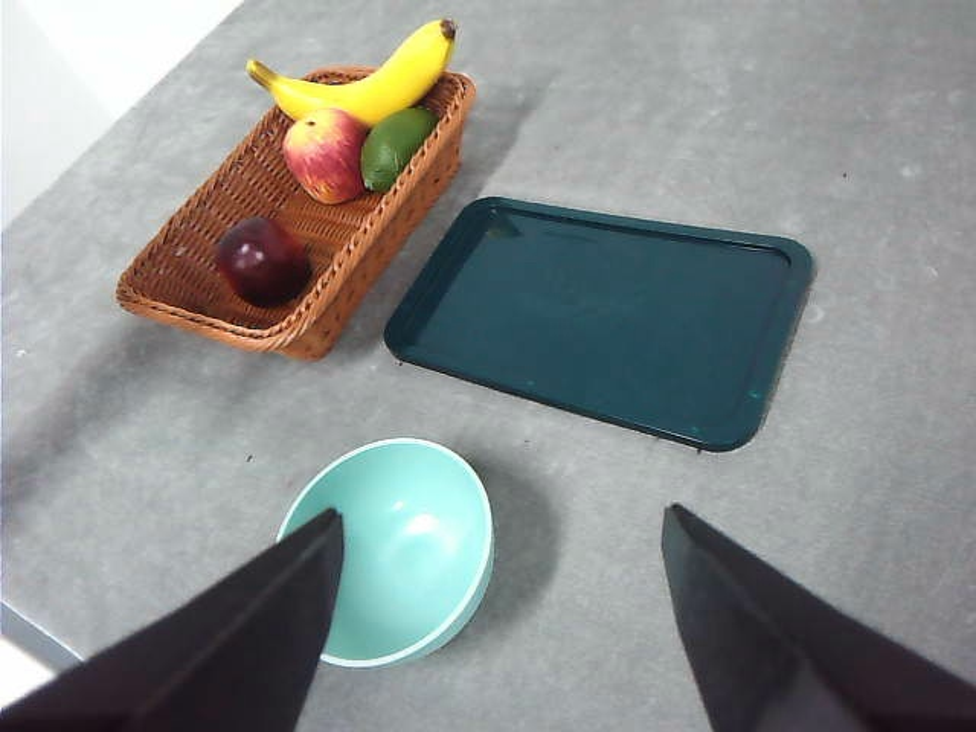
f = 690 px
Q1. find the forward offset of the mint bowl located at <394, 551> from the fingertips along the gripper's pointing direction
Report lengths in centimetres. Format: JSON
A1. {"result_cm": 23.5}

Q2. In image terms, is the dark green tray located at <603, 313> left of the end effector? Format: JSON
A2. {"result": false}

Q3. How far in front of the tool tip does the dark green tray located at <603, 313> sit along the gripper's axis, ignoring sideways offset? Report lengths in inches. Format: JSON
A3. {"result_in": 13.4}

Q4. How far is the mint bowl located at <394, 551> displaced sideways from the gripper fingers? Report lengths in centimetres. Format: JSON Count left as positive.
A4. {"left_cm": 6.3}

